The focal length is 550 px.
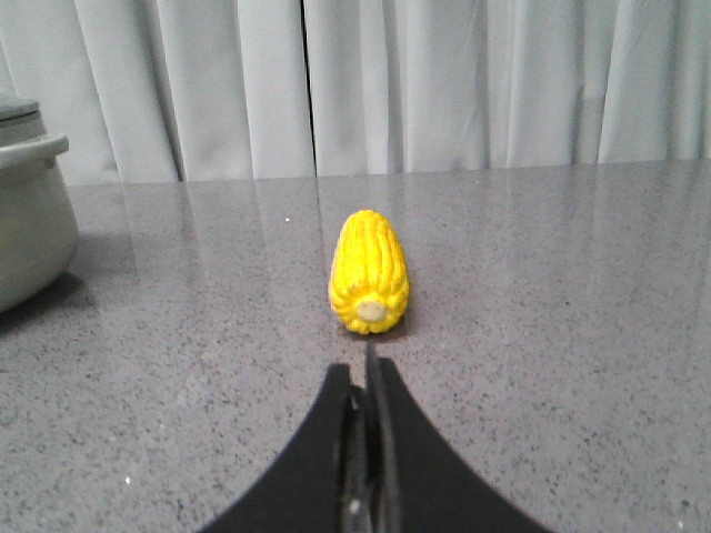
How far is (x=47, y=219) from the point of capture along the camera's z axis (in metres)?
0.406

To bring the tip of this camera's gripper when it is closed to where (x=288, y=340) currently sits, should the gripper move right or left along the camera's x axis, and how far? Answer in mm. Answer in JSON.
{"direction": "left", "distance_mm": 44}

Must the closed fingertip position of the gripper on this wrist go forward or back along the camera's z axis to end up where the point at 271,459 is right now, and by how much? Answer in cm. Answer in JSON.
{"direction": "forward", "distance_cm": 13.1}

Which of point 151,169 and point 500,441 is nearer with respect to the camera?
point 500,441

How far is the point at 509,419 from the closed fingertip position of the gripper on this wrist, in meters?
0.172

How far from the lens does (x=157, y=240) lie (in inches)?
21.80

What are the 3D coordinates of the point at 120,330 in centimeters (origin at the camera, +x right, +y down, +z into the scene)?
(-15.7, 5.2, 37.4)

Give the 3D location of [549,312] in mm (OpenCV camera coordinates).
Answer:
(130, 39, 361)

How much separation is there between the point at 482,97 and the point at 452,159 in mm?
90

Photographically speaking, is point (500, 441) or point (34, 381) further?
point (34, 381)

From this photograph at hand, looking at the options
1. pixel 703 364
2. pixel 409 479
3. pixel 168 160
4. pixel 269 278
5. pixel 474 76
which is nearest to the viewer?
pixel 409 479

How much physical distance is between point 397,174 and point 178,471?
581 mm

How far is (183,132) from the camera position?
76.3 cm

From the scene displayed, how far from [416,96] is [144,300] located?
462mm

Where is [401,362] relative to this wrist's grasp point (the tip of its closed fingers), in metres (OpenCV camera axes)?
(0.026, 0.031, 0.200)

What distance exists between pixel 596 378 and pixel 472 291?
12.2cm

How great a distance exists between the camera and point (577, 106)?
0.727 meters

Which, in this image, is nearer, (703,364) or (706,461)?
(706,461)

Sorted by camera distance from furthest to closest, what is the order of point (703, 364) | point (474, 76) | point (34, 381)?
point (474, 76), point (34, 381), point (703, 364)

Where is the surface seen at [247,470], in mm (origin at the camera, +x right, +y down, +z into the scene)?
(-46, 96, 243)

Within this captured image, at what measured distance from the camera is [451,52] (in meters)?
0.704

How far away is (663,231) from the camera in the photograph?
1.613 feet

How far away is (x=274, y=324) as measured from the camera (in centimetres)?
36.8

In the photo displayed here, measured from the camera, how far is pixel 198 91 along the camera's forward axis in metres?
0.744

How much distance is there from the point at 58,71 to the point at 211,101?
0.204 metres

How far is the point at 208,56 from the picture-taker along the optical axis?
728mm

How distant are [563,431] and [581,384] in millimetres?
42
